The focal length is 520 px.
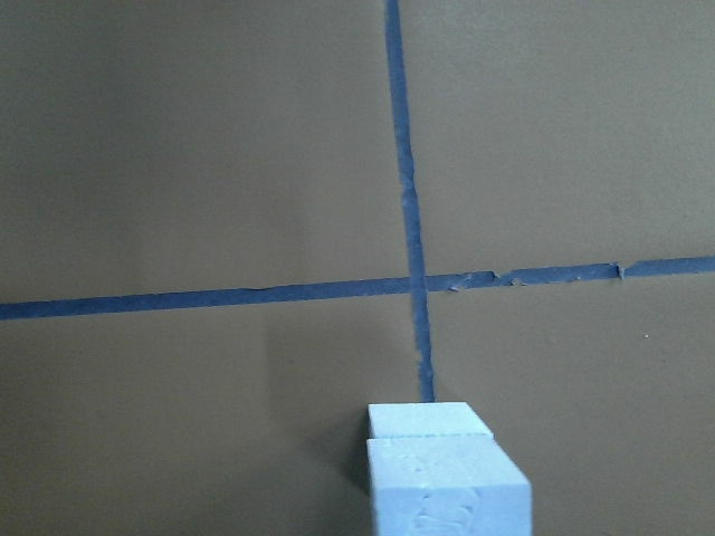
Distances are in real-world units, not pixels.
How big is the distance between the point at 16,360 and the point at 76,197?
104 mm

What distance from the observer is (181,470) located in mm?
314

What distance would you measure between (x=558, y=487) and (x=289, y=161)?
0.261m

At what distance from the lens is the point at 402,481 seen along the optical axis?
207 millimetres

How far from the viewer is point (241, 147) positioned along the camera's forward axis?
0.315m

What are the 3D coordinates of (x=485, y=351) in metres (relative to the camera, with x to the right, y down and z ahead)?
(0.078, 0.049, 0.320)

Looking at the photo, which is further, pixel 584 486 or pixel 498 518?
pixel 584 486

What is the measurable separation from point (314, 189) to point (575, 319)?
0.593 ft

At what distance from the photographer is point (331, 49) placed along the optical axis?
0.318m

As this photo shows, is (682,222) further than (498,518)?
Yes

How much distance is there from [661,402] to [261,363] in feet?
0.820

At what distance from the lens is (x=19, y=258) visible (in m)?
0.310

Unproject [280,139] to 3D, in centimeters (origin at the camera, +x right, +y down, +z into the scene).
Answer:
(-4.7, -8.0, 31.6)

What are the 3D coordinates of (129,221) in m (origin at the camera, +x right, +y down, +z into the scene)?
(-0.138, -0.030, 0.313)

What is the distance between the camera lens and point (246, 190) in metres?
0.316

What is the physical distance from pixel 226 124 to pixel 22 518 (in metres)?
0.267

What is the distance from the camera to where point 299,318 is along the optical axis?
31.6 centimetres

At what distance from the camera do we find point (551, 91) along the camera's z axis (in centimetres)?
32.2

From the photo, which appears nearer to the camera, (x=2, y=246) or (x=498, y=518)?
(x=498, y=518)

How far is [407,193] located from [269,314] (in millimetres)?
112

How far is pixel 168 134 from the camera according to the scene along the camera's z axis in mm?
314
